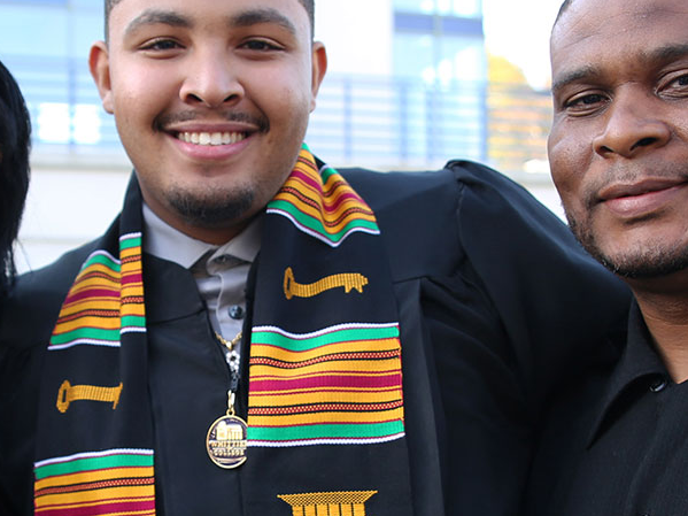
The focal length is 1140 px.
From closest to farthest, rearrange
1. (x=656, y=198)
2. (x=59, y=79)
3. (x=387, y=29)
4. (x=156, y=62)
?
(x=656, y=198) < (x=156, y=62) < (x=59, y=79) < (x=387, y=29)

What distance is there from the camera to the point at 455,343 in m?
2.53

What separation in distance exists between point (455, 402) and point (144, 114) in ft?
3.08

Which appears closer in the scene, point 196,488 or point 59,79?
point 196,488

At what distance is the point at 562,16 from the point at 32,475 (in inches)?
60.7

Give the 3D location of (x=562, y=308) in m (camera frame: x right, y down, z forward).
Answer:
(0.49, 0.11, 2.62)

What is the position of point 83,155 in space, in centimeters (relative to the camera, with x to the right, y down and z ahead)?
(-296, -117, 1278)

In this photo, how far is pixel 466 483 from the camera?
2436 mm

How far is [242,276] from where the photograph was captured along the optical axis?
105 inches

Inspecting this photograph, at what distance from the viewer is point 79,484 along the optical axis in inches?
95.9

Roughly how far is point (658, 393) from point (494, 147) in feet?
46.9

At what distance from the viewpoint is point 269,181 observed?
103 inches

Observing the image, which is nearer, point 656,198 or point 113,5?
point 656,198

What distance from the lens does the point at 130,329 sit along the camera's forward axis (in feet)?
8.33

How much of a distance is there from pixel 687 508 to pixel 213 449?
0.95 metres

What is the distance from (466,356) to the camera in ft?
8.30

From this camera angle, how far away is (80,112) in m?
13.8

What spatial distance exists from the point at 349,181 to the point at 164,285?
22.7 inches

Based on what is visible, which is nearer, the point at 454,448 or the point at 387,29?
the point at 454,448

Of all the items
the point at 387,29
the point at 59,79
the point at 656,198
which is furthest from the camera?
the point at 387,29

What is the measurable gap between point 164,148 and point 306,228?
38cm

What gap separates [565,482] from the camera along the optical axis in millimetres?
2370

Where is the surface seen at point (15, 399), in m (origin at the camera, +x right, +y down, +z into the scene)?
(-0.80, 0.34, 2.69)
